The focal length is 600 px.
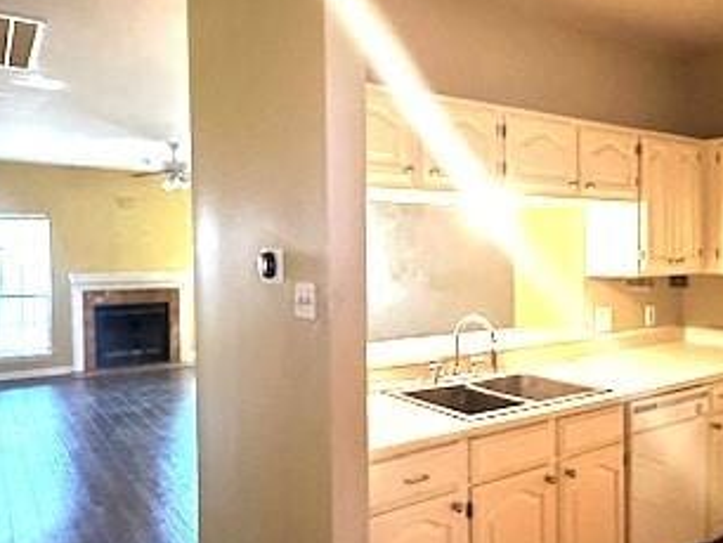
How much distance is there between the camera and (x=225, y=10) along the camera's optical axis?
2268 millimetres

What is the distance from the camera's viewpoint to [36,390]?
22.3 ft

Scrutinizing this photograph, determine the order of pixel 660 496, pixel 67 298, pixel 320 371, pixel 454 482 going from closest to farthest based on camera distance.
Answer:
pixel 320 371 → pixel 454 482 → pixel 660 496 → pixel 67 298

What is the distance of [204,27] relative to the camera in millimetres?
2485

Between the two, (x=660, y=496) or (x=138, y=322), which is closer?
(x=660, y=496)

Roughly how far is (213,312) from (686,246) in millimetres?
2679

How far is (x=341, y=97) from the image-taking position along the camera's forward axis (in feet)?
5.49

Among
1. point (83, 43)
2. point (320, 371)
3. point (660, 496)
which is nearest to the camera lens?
point (320, 371)

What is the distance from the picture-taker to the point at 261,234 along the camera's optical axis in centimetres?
206

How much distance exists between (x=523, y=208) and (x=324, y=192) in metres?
2.22

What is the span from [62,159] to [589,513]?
22.8ft

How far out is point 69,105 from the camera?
4.70 meters

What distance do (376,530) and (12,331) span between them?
23.6ft

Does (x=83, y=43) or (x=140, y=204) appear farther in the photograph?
(x=140, y=204)

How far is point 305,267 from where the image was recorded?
1792 mm

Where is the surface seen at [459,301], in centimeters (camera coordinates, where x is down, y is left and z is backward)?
(16, -55, -343)

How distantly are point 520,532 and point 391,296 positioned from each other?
4.47 ft

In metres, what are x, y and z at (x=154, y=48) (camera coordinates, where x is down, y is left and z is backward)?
(-1.32, 1.22, -3.51)

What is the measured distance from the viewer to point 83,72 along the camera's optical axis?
3904mm

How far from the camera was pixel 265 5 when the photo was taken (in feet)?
6.41

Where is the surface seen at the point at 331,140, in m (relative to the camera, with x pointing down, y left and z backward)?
(-0.36, 0.08, -1.66)

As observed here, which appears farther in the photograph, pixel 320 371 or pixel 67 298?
pixel 67 298

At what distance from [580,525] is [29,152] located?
6.77 m
